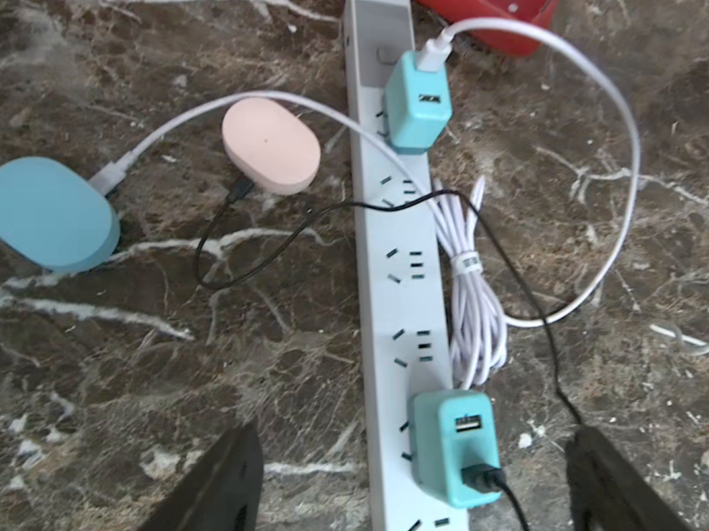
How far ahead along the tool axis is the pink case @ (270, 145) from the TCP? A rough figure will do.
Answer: The along-axis distance from the fingertips to the pink case @ (270, 145) works out to 18 cm.
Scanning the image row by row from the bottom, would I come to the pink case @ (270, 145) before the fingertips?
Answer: No.
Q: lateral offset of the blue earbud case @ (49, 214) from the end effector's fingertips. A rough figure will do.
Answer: I need to move sideways to line up with the blue earbud case @ (49, 214), and the move is 17 cm left.
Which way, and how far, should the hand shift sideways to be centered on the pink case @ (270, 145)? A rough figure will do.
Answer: Seen from the wrist camera, the pink case @ (270, 145) is offset from the fingertips by 8 cm left.
